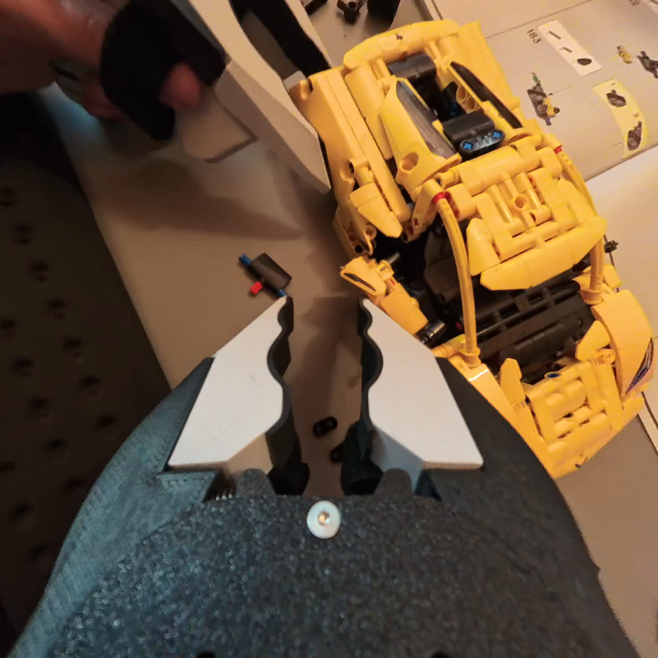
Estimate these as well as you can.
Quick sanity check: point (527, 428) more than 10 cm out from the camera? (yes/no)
yes
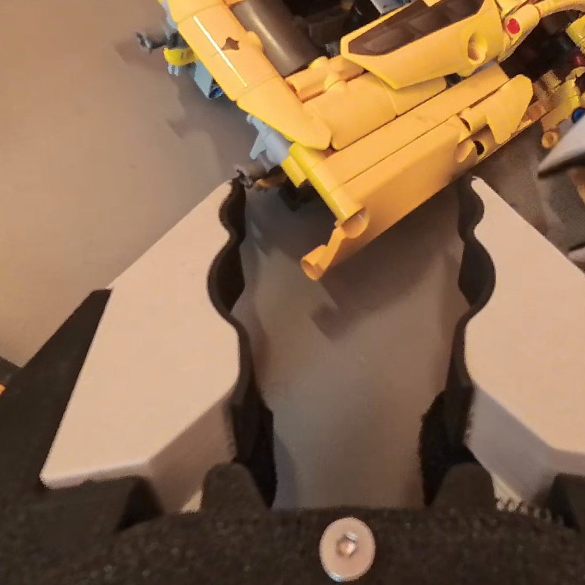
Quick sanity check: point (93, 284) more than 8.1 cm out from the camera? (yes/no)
yes
